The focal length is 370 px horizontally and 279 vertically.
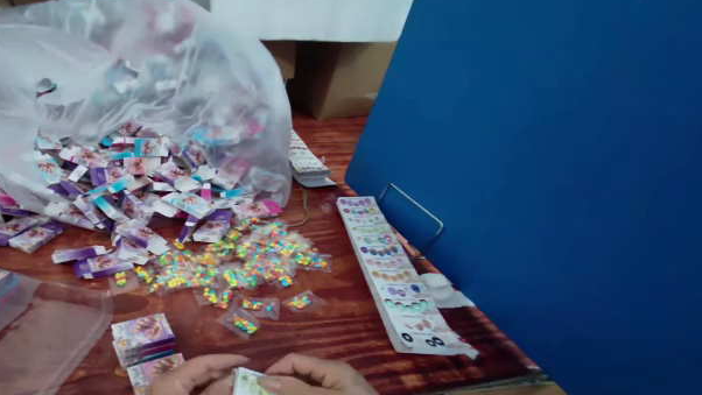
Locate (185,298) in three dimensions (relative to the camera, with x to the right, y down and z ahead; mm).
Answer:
(-195, 169, 419)

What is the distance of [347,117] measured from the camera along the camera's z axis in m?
1.218

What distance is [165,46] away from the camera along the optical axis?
677mm

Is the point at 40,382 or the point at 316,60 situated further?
the point at 316,60

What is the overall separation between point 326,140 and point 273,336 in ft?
2.483

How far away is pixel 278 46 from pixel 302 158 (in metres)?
0.454

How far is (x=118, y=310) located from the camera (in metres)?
0.377

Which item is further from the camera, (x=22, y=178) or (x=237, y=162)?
(x=237, y=162)

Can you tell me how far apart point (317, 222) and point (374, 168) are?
0.503 feet

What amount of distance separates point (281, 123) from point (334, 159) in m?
0.275

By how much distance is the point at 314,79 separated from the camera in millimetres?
1113

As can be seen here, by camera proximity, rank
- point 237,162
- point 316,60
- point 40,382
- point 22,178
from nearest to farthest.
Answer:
point 40,382
point 22,178
point 237,162
point 316,60

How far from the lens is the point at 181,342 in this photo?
362 millimetres

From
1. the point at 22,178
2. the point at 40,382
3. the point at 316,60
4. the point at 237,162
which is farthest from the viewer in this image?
the point at 316,60

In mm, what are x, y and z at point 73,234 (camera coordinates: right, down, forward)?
(-427, 69, 483)

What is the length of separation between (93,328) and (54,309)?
0.068 m

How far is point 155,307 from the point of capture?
0.396 m

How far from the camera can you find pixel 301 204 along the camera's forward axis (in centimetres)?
70.7

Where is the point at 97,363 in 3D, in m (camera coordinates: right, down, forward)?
(-0.252, 0.234, 0.301)

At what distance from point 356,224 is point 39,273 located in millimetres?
492

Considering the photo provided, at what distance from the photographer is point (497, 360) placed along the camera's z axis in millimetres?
477

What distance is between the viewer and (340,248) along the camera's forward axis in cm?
61.1
